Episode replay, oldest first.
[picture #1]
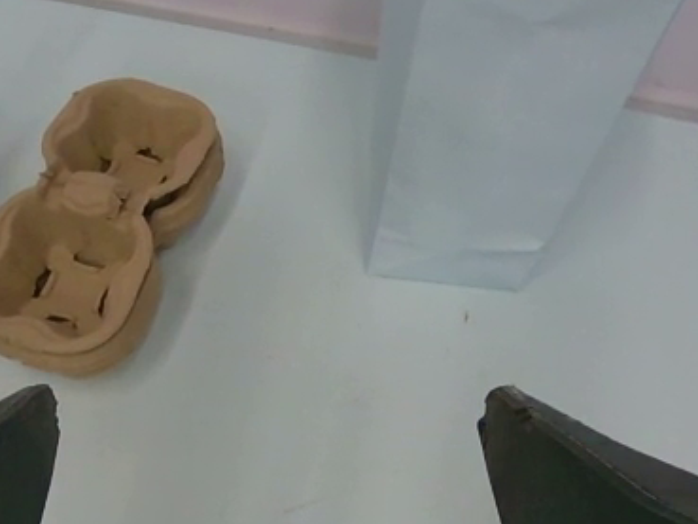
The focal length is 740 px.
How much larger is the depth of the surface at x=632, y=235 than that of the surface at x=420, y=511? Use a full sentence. Measured from the camera, the surface at x=632, y=235 sits behind the surface at x=420, y=511 by 5.4 in.
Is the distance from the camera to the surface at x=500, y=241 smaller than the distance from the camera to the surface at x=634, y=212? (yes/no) yes
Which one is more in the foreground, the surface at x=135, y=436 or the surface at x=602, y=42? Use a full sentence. Weighing the surface at x=135, y=436 against the surface at x=602, y=42 for camera distance, the nearer is the surface at x=602, y=42.
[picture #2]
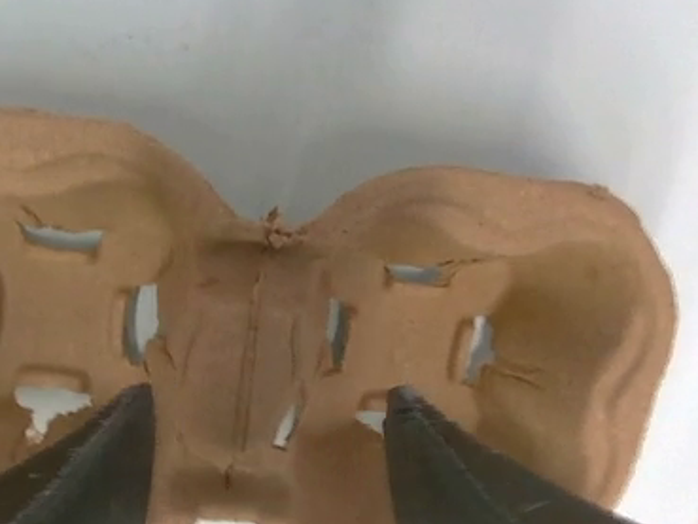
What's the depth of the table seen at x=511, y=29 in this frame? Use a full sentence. From where the picture was taken, the table seen at x=511, y=29 is about 8.4 in away.
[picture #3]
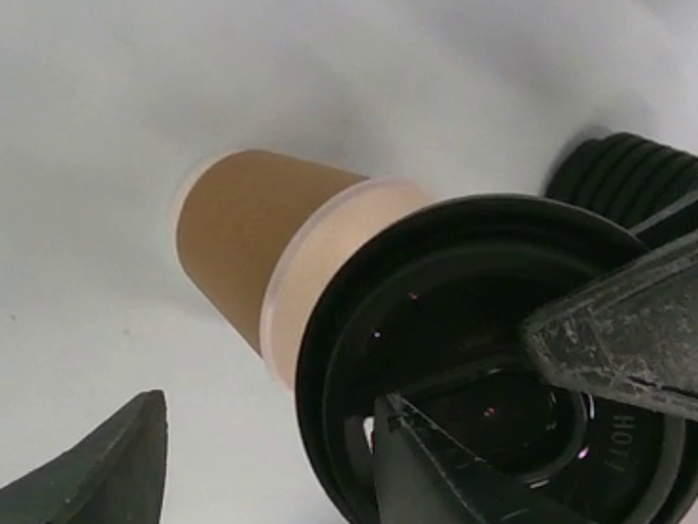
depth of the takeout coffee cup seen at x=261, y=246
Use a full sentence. The distance between the lens and the takeout coffee cup seen at x=261, y=246 is 9.8 in.
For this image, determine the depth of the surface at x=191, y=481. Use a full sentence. Measured from the camera, the surface at x=191, y=481 is 14.8 in away.
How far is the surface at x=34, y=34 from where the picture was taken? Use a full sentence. The surface at x=34, y=34 appears at a camera distance of 9.6 in.
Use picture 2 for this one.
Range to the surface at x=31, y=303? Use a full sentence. The camera is separated from the surface at x=31, y=303 by 7.7 in.
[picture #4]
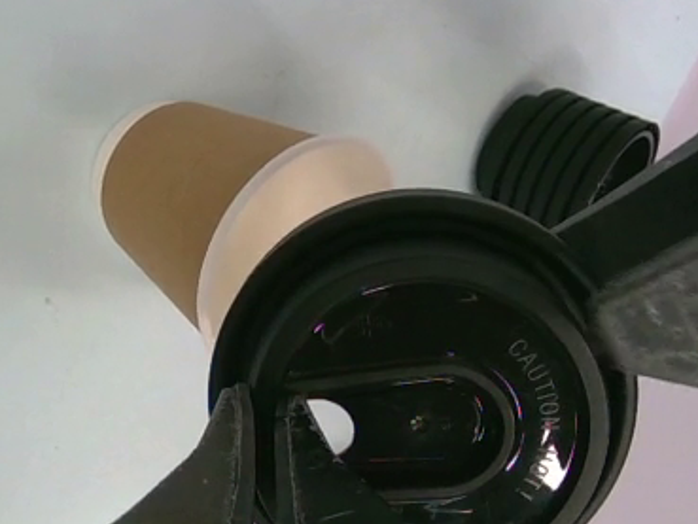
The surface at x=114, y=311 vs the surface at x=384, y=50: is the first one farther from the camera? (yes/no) no
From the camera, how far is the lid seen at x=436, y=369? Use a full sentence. Seen from the camera, the lid seen at x=436, y=369 lies at a depth of 5.7 in.
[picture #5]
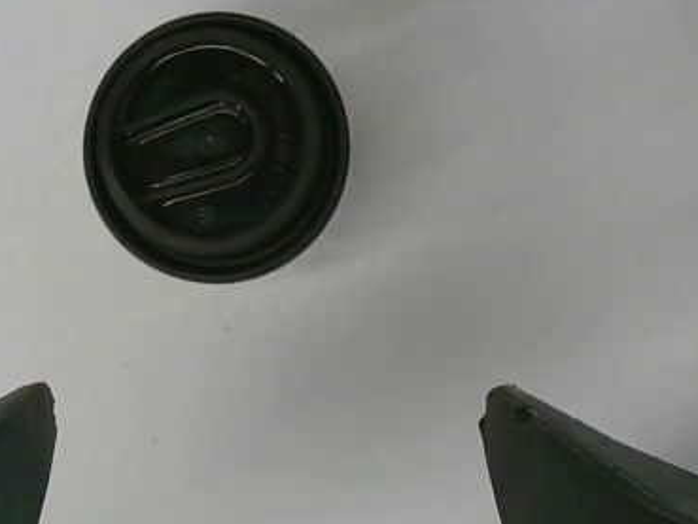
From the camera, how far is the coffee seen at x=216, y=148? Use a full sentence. In this image, the depth of the coffee seen at x=216, y=148 is roughly 9.3 in.
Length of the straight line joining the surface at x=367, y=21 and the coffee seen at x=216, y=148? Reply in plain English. Straight-line distance, the surface at x=367, y=21 to the coffee seen at x=216, y=148: 5.5 in.
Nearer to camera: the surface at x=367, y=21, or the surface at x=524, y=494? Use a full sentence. Measured from the camera, the closer of the surface at x=367, y=21 and the surface at x=524, y=494 is the surface at x=524, y=494.
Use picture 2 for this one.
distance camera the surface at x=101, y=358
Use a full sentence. Looking through the camera, the surface at x=101, y=358 is about 7.9 in away.
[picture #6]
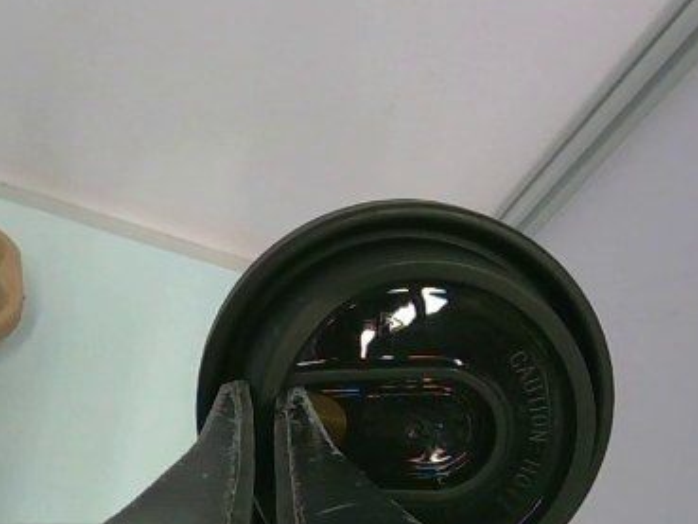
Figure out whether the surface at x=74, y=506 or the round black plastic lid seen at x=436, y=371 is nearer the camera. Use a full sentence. Comparing how far the round black plastic lid seen at x=436, y=371 and the surface at x=74, y=506 are from the camera, the nearer is the round black plastic lid seen at x=436, y=371.
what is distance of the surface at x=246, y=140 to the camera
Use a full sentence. In camera coordinates, the surface at x=246, y=140 has a depth of 25.7 in.
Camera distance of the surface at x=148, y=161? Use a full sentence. In camera coordinates, the surface at x=148, y=161 has a depth of 26.3 in.
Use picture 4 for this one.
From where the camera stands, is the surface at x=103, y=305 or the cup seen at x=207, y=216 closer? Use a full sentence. Of the cup seen at x=207, y=216 and the surface at x=103, y=305, the one nearer the lens is the cup seen at x=207, y=216.
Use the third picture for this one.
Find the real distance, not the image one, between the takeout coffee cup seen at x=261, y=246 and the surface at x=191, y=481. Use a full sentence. As the crow flies, the takeout coffee cup seen at x=261, y=246 to the surface at x=191, y=481 is 7.2 in.
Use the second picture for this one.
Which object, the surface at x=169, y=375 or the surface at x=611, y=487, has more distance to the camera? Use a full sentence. Comparing how far the surface at x=169, y=375 and the surface at x=611, y=487 are from the camera, the farther is the surface at x=611, y=487.
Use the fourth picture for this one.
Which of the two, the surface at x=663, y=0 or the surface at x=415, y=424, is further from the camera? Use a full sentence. Of the surface at x=663, y=0 and the surface at x=415, y=424, the camera is farther from the surface at x=663, y=0.
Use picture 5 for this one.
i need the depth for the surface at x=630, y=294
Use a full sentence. In camera coordinates, the surface at x=630, y=294 has a depth of 13.8 in.
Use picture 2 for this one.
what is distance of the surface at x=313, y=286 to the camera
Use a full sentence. From the lens, the surface at x=313, y=286 is about 6.6 in away.
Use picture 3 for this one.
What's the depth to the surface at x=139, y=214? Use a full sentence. The range from the camera to the surface at x=139, y=214 is 11.7 in.
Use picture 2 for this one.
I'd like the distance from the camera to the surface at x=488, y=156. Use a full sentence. Relative to the camera, the surface at x=488, y=156 sits at a depth of 8.6 in.
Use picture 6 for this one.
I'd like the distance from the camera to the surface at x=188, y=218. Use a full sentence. From where the picture was taken, the surface at x=188, y=218 is about 28.4 in away.
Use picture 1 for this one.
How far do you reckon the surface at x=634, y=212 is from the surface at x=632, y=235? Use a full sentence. Going straight from the surface at x=634, y=212 to the surface at x=632, y=235 covers 0.9 in.
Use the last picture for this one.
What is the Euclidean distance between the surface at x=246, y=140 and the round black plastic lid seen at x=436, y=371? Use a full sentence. In the real scene, the surface at x=246, y=140 and the round black plastic lid seen at x=436, y=371 are separated by 20.6 in, point to point.
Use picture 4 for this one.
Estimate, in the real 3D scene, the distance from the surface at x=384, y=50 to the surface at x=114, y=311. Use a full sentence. The straight-line distance between the surface at x=384, y=50 and the surface at x=114, y=311 is 7.1 in.
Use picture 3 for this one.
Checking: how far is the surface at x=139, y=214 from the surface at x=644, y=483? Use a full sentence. From the surface at x=139, y=214 to the surface at x=644, y=483 it is 8.4 in.
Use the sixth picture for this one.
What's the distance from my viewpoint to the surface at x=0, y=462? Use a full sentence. The surface at x=0, y=462 appears at a camera distance of 20.2 in.
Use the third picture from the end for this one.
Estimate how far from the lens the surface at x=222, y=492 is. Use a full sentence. Looking through the camera, the surface at x=222, y=492 is about 3.4 in away.
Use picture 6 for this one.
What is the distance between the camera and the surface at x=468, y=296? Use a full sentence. Seen from the camera, the surface at x=468, y=296 lies at a depth of 6.2 in.
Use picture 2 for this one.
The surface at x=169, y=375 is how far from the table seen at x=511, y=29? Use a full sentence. The distance from the table seen at x=511, y=29 to the surface at x=169, y=375 is 5.2 in.
